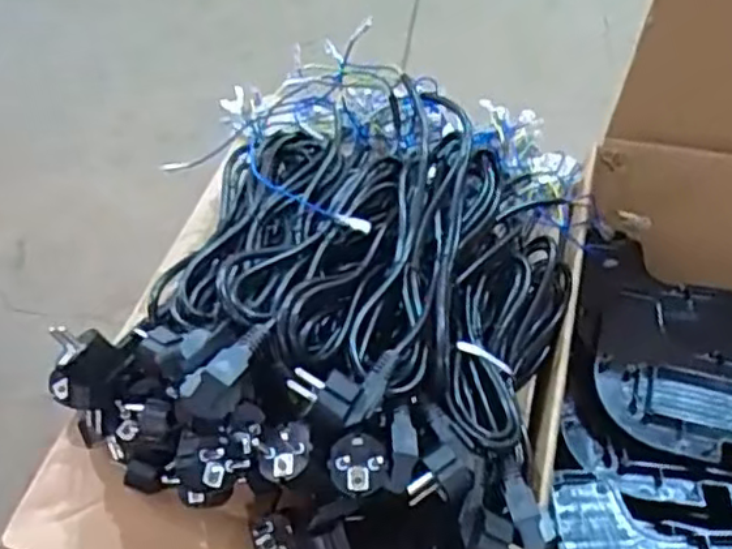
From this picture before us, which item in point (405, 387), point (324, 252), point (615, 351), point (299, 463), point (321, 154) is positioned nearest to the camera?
point (299, 463)

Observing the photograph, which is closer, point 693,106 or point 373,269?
point 373,269

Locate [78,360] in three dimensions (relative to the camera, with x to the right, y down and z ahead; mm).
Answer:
(-194, 59, 541)

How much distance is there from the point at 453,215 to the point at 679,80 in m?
0.29

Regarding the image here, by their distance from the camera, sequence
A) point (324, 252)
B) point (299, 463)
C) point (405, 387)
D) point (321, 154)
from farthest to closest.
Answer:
point (321, 154), point (324, 252), point (405, 387), point (299, 463)

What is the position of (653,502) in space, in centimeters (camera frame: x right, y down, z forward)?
(23.9, 19.2, 67.2)

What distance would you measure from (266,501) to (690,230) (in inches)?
21.54

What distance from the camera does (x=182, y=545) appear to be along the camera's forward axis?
22.30 inches

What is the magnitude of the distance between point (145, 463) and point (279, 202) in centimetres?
21.6

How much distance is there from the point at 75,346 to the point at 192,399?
0.12 metres

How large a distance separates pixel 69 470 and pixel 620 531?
1.412 ft

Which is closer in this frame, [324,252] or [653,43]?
[324,252]

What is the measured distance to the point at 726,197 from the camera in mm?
846

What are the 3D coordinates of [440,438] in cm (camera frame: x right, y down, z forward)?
(4.7, 10.7, 52.2)

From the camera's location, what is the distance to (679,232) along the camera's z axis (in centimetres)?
88.1

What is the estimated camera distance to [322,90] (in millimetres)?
718

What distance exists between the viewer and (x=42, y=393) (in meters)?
1.67

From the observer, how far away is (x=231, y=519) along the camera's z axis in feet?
1.93

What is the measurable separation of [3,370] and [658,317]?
1415 millimetres

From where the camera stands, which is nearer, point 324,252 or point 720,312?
point 324,252

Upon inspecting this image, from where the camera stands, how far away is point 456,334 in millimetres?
612

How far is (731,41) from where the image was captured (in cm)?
72.4

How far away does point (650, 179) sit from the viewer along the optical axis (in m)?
0.84
